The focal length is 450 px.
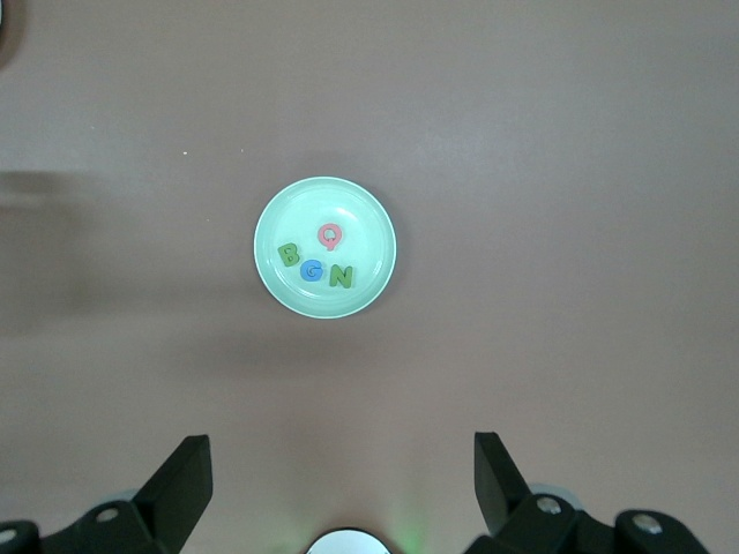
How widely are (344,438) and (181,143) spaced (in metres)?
0.50

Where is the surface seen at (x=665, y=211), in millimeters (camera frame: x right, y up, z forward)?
(417, 95, 629)

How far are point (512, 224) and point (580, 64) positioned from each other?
232 millimetres

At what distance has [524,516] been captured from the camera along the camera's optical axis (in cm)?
10.1

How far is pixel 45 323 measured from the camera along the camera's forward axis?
670mm

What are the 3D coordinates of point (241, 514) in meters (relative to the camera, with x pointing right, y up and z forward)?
(-0.210, -0.381, 0.716)

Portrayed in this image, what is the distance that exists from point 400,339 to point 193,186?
14.63 inches

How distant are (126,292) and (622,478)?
81.6 centimetres

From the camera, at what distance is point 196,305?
66.2 centimetres

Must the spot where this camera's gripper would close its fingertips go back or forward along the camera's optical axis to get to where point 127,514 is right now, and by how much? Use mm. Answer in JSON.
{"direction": "back", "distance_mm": 60}

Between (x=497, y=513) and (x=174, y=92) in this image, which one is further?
(x=174, y=92)

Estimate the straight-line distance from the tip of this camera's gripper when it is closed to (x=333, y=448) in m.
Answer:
0.57

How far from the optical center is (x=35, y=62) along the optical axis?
610 millimetres

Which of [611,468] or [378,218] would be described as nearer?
[378,218]

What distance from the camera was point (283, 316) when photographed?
0.66m

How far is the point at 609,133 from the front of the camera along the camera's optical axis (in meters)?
0.61

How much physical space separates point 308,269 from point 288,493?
1.195 ft

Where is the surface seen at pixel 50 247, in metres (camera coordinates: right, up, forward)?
(-0.474, 0.046, 0.651)

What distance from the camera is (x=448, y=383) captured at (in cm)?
67.6

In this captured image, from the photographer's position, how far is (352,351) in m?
0.67

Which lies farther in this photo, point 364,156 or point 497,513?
point 364,156

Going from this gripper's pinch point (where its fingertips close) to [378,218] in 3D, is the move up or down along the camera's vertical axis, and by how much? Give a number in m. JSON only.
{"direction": "up", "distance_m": 0.144}

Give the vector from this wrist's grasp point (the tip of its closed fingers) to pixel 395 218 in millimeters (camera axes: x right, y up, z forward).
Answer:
(44, 145, 474)

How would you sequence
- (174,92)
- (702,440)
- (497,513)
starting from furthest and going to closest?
(702,440) > (174,92) > (497,513)

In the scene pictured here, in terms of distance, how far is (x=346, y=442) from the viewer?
0.69 m

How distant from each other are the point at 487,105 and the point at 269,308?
1.385 ft

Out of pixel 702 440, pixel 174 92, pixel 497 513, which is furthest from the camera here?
pixel 702 440
